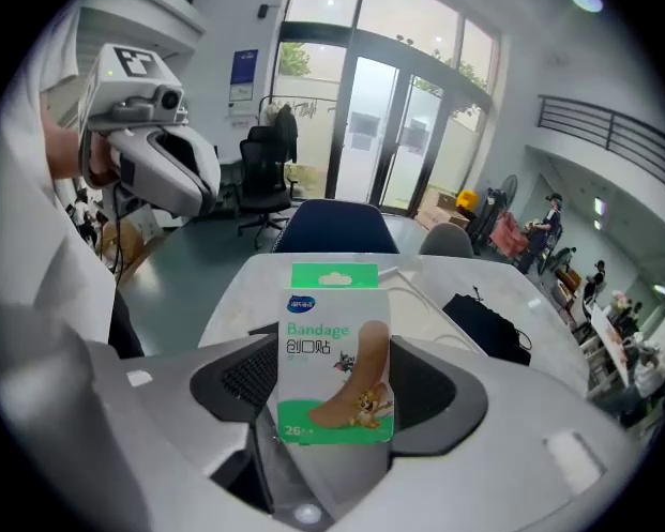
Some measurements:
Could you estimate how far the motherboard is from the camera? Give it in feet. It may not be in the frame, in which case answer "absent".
absent

From where this photo was taken, how far away is the small package? Give it in feet. It may not be in the frame, in which case answer "absent".
0.3ft

